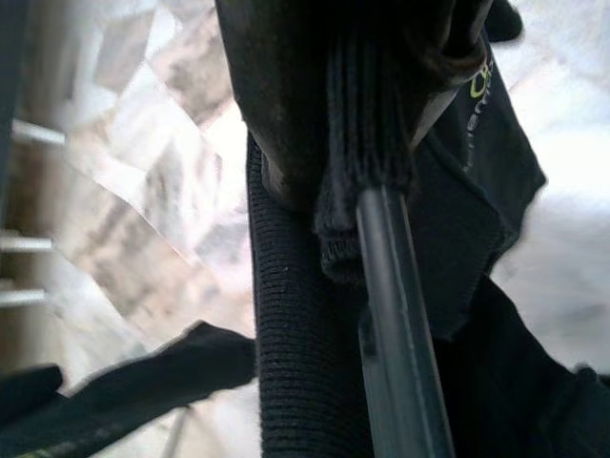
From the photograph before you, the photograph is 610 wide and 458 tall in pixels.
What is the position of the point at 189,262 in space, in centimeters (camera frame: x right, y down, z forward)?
(-32.7, 7.8, 107.3)

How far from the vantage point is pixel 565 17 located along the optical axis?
68.0 centimetres

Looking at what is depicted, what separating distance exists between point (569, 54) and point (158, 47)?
1.090m

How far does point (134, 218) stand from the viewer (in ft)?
3.909

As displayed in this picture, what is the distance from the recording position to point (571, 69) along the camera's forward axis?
0.672 meters

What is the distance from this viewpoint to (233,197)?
39.88 inches

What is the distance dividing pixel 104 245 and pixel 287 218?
1.343m

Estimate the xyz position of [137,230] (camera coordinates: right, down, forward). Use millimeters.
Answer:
(-522, -14, 1183)

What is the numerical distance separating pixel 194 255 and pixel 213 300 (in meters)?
0.140

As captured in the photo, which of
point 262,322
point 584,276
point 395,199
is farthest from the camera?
point 584,276

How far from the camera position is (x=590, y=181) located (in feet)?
2.118

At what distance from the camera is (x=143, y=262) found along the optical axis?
1.161 metres

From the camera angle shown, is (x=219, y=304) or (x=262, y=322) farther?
(x=219, y=304)

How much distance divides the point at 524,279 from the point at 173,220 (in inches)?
35.29

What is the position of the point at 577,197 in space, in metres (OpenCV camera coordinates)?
(0.468, -0.064, 0.653)

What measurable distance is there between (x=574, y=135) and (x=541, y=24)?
8.66 inches

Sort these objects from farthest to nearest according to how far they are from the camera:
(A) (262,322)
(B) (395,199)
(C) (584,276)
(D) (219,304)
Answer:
1. (D) (219,304)
2. (C) (584,276)
3. (A) (262,322)
4. (B) (395,199)

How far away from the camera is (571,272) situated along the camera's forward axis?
651 millimetres

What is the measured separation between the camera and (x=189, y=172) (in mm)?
1094

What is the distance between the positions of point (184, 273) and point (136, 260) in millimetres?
207

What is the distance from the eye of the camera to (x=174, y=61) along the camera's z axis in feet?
3.755

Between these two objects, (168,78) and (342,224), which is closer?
(342,224)

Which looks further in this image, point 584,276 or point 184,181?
point 184,181
